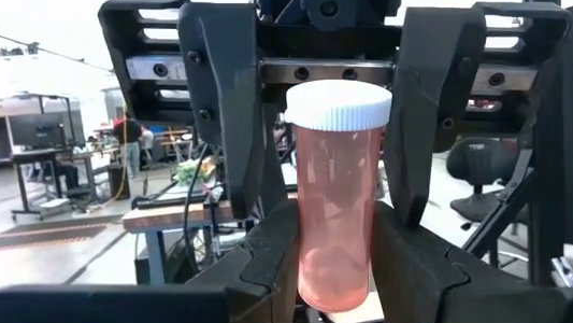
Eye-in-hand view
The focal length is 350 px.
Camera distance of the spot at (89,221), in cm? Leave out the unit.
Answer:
452.0
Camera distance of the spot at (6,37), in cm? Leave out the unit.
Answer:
500.2
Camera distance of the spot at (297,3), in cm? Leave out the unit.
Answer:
15.2
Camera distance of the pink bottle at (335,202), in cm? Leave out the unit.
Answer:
9.1
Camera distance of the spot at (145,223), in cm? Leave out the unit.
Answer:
141.0
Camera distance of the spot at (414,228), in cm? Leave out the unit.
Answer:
8.3
